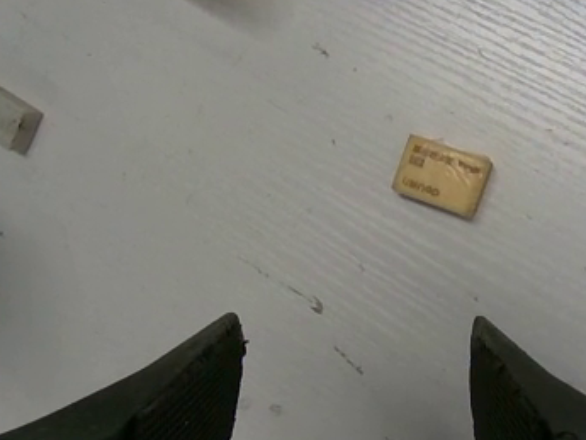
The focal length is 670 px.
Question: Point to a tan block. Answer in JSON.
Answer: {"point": [442, 174]}

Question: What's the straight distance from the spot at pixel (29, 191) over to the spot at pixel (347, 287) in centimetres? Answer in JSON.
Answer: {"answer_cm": 15.9}

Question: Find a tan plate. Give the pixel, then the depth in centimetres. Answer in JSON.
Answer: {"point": null, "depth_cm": null}

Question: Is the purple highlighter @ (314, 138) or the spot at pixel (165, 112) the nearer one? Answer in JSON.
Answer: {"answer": null}

